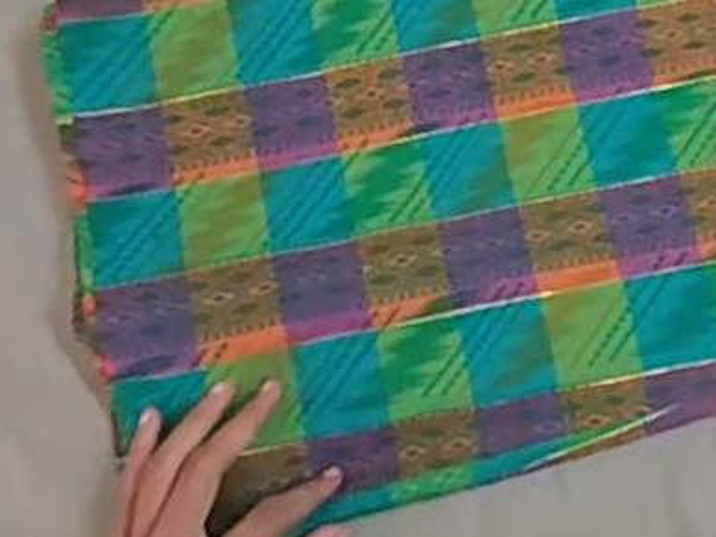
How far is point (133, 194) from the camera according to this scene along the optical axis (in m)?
0.57

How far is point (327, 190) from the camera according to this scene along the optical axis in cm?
57.0

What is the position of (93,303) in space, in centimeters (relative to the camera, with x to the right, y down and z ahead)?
(-12.7, 1.6, 56.1)

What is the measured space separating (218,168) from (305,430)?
0.462 ft

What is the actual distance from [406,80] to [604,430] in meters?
0.21

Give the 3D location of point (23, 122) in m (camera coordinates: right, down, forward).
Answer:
(-0.186, -0.084, 0.642)

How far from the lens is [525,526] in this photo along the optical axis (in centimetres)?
56.2

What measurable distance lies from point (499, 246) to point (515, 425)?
90mm

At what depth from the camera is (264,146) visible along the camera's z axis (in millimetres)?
577

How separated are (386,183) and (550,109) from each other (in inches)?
3.73

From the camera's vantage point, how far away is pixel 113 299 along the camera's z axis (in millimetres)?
561

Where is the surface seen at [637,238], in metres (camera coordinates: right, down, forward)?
(0.144, -0.015, 0.544)

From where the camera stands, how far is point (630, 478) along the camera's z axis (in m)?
0.55

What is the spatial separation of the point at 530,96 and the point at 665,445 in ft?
0.64

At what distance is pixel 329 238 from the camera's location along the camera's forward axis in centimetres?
56.4

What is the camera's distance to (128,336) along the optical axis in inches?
21.78

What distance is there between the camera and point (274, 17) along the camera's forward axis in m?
0.58

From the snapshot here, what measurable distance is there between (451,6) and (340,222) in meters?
0.13
